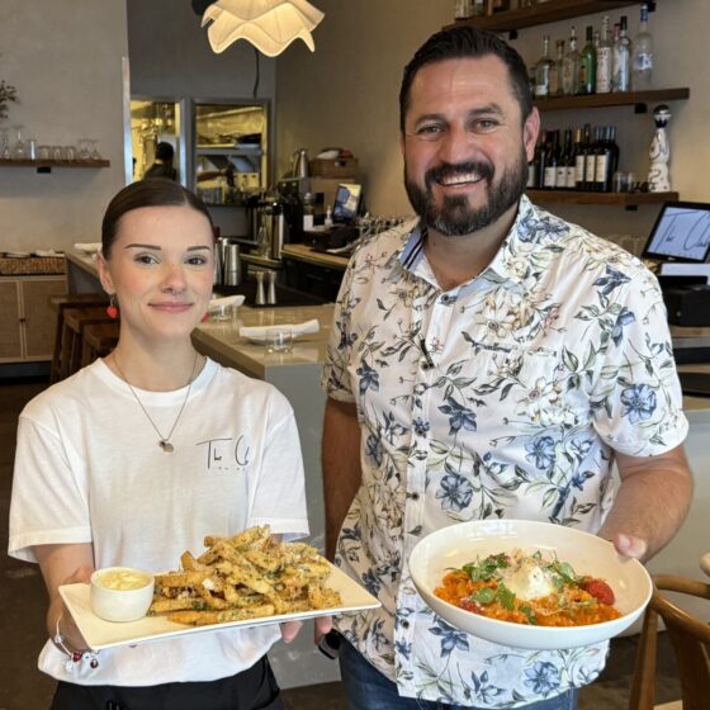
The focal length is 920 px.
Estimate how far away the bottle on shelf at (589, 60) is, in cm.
485.9
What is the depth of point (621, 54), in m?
4.688
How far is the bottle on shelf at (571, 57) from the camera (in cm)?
503.1
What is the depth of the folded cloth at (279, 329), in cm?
308.2
